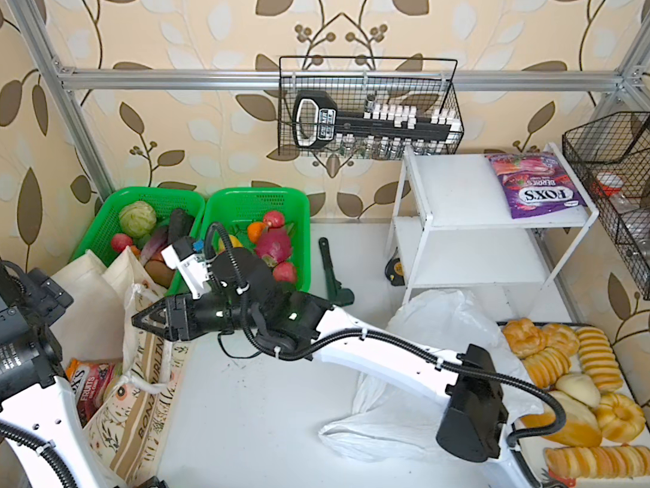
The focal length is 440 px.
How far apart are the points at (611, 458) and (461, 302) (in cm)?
37.7
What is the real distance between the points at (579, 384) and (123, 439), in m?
0.839
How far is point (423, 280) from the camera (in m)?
0.894
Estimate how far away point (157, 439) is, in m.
0.846
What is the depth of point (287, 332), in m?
0.562
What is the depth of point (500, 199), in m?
0.808
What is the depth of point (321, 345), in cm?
54.3
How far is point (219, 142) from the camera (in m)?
1.064
